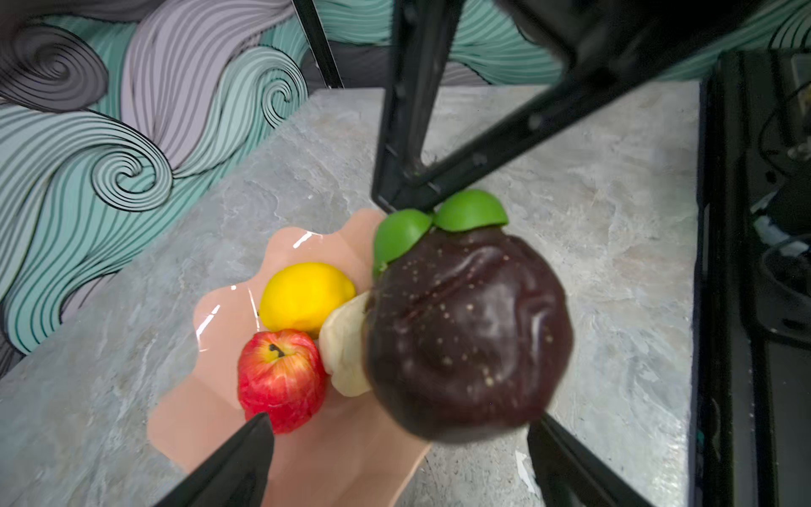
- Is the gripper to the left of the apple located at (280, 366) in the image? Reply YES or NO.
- NO
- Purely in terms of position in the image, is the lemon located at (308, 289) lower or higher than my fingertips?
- higher
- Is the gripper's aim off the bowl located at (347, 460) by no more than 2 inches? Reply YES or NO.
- NO
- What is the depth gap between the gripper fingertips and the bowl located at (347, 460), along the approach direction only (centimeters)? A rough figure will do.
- approximately 6 centimeters
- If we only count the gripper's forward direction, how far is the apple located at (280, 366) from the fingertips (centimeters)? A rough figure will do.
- approximately 9 centimeters
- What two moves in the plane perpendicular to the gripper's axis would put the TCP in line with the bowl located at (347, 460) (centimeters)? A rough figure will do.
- left 4 centimeters; down 12 centimeters
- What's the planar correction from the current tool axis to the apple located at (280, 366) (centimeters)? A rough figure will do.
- left 8 centimeters; down 7 centimeters
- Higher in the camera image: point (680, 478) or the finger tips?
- the finger tips
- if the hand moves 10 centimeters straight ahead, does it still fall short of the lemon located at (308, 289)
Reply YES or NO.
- YES
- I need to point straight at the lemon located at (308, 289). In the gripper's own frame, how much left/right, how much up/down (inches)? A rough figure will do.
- left 3 inches; down 2 inches
